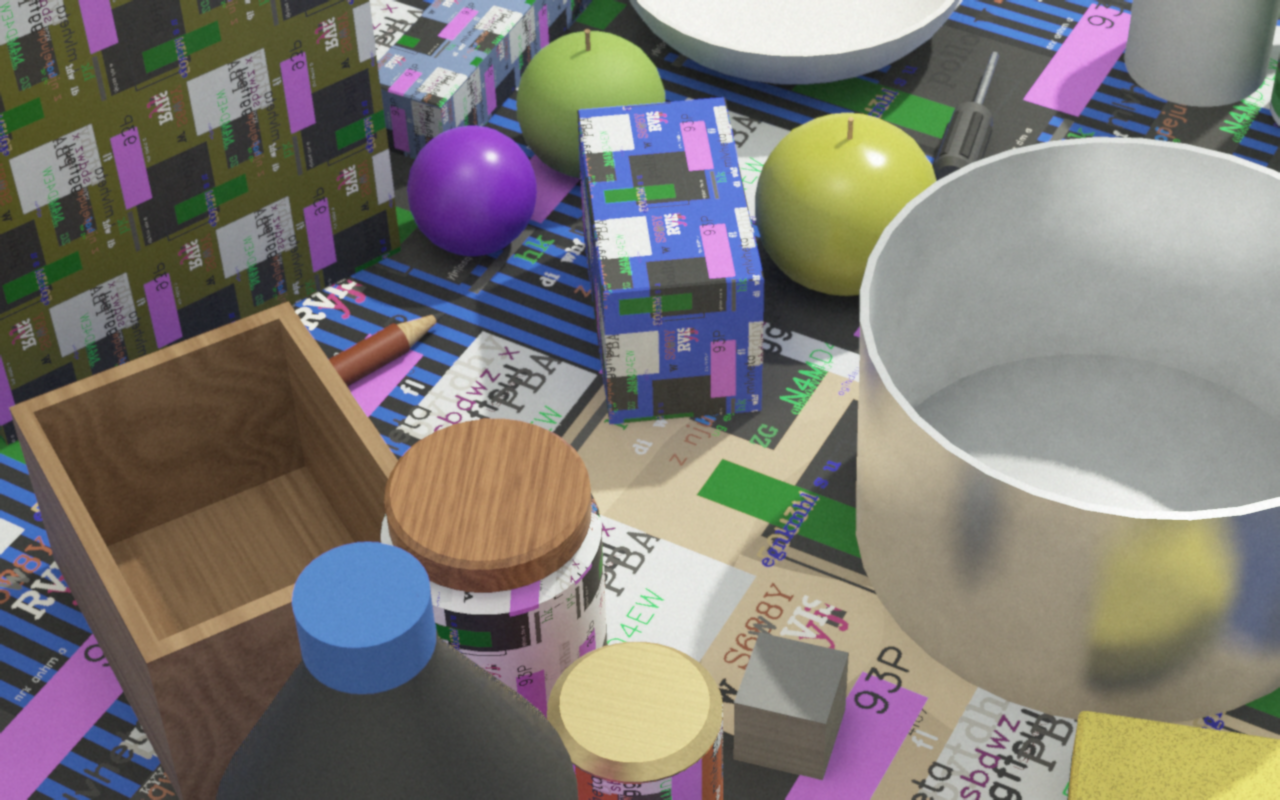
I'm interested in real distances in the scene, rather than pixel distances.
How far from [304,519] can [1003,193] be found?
304mm

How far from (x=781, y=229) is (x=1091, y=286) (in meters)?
0.130

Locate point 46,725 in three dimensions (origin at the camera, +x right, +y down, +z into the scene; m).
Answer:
(-0.219, 0.120, 0.889)

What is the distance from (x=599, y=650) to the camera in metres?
0.735

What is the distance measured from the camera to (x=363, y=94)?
100.2 centimetres

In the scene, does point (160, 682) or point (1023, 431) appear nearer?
point (160, 682)

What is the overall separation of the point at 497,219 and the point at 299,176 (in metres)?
0.087

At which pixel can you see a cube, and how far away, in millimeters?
(790,705), 844 millimeters

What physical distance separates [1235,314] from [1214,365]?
30mm

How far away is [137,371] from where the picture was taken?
2.942 feet

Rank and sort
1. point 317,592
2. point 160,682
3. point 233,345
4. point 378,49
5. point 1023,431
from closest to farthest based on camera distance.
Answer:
point 317,592, point 160,682, point 233,345, point 1023,431, point 378,49

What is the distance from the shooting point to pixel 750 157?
111.2cm

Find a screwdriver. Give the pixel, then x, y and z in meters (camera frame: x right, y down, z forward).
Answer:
(966,131), at (0.148, -0.122, 1.090)

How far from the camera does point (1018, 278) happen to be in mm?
974

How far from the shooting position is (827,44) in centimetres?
116.5

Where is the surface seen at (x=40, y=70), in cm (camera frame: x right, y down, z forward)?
(-22.3, -12.3, 89.4)

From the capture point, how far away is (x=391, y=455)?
863mm

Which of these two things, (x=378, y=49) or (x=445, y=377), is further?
(x=378, y=49)

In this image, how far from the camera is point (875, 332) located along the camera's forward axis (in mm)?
913
